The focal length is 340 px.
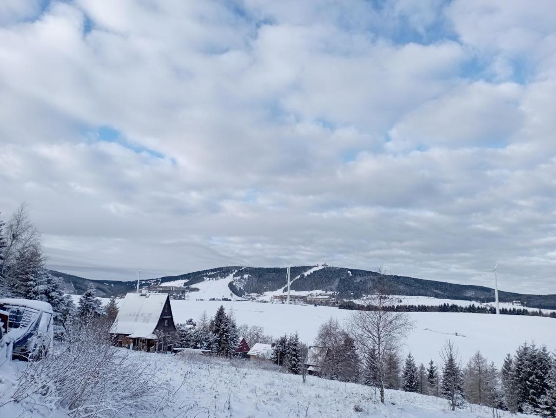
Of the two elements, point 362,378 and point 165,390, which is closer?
point 165,390

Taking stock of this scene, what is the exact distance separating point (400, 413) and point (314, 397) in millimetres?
5832

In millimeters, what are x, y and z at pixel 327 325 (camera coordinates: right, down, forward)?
(9667, 23046, 66125)

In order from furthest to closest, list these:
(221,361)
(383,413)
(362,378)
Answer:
(362,378) > (221,361) > (383,413)

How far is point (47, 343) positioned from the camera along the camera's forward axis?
7547 millimetres

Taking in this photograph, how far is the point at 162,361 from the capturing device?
1941 cm

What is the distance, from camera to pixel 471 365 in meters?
57.8

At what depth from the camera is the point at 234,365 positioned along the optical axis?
1015 inches

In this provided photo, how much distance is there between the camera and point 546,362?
1586 inches

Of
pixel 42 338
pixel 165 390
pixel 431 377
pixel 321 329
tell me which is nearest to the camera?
pixel 42 338

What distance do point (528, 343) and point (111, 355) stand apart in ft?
311

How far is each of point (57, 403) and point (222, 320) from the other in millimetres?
51698

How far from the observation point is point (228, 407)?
36.7ft

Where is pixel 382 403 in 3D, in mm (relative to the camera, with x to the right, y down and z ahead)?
(6279, 11653, 20094)

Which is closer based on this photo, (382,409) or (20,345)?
(20,345)

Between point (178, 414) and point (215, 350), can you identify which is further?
point (215, 350)

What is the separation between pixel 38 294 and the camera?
28922 mm

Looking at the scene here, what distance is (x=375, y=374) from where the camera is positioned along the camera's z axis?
23.2 m

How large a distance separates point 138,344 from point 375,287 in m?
36.0

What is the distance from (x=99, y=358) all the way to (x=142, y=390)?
1.77 m

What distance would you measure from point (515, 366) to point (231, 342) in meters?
39.6

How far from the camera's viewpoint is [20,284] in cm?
2914

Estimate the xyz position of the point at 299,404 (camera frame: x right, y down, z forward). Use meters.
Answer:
(0.92, 8.46, 14.52)
